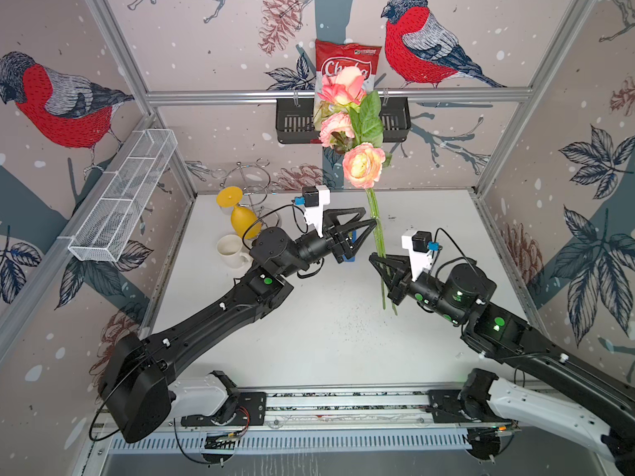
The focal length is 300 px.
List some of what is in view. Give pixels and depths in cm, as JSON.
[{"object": "white ceramic mug", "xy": [229, 247], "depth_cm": 98.4}, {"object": "aluminium front rail", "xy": [391, 407], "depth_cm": 75.9}]
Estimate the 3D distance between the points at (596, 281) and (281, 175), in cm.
101.9
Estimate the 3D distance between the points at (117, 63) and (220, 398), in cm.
90.8
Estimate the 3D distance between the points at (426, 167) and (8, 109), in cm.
118.7
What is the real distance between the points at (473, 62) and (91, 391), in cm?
135.8
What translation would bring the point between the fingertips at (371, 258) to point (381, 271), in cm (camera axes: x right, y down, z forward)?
1.9, 2.6, -1.5
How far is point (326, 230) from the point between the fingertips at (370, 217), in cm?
9.6
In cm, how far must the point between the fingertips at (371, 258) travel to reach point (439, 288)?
14.6
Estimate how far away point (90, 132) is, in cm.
76.2
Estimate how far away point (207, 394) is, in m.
0.581
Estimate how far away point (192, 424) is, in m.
0.724
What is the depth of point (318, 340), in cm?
85.5
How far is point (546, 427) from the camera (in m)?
0.550
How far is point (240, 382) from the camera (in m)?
0.801
